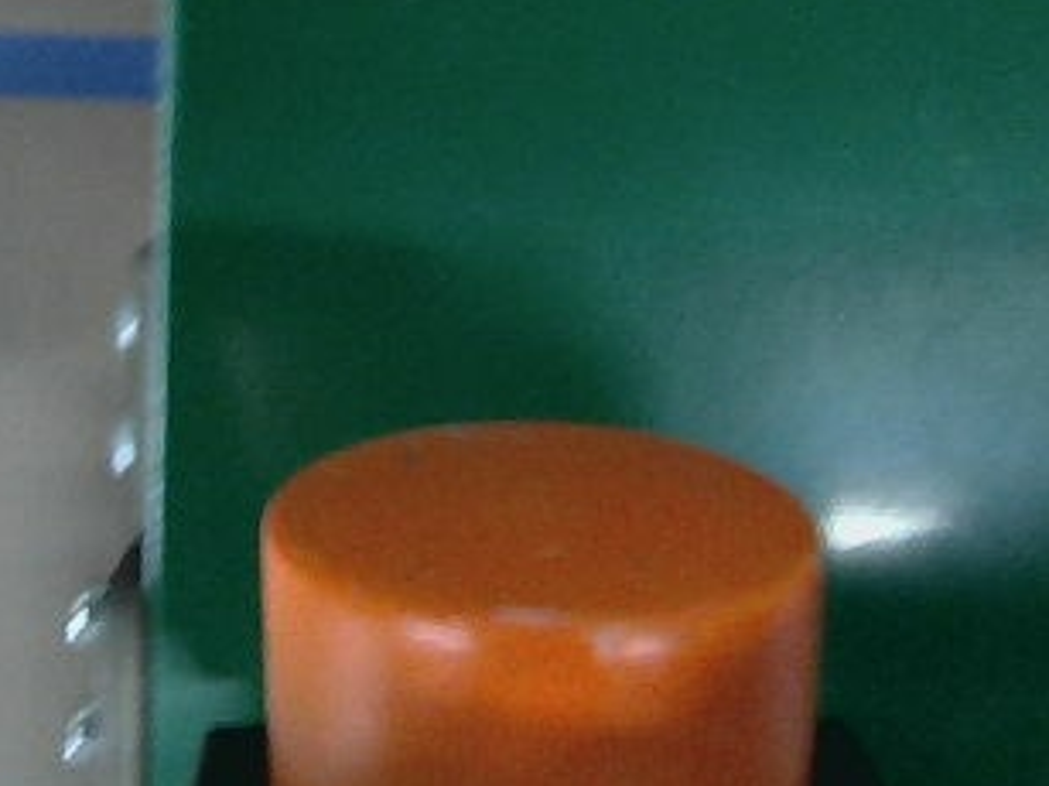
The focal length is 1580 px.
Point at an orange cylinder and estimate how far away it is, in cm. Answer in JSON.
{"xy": [538, 633], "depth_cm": 11.5}
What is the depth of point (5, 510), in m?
0.257
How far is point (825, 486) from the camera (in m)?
0.187
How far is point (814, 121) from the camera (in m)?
0.182
